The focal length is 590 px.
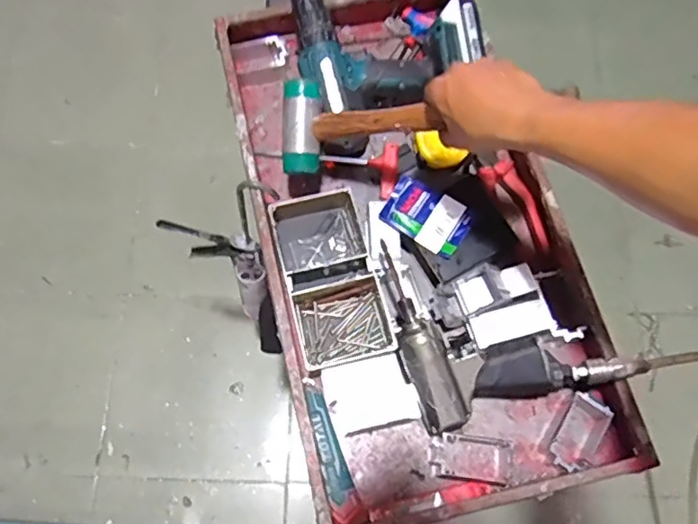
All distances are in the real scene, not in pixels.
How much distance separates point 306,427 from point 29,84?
1.308 m

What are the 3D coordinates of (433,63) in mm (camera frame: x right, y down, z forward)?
(107, -253, 753)

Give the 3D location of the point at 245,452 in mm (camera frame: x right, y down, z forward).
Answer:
(-224, 410, 1252)

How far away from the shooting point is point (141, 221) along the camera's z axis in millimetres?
1385

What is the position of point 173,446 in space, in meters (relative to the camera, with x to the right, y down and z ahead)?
(-0.379, 0.396, 1.244)

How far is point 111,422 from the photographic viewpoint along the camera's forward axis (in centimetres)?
125.1

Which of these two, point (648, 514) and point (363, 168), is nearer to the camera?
point (363, 168)

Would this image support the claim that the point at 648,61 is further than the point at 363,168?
Yes

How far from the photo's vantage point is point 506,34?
1.771 metres

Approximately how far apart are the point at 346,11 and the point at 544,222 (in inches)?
15.69

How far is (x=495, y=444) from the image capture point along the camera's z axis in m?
0.653

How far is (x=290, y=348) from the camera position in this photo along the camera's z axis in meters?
0.634

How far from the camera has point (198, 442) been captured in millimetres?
1249

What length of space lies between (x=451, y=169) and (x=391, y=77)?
0.142 m

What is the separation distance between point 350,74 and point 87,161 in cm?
91.2

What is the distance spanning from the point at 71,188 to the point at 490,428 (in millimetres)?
1139

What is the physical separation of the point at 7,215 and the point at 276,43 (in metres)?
0.923

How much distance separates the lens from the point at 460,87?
527mm

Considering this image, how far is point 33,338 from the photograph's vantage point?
1.285 metres

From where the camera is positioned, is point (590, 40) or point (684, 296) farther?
point (590, 40)

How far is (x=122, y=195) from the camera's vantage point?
139.1 centimetres

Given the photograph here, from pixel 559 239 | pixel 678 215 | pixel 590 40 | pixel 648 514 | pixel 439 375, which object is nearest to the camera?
pixel 678 215

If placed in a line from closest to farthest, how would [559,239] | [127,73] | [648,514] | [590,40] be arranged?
[559,239] → [648,514] → [127,73] → [590,40]
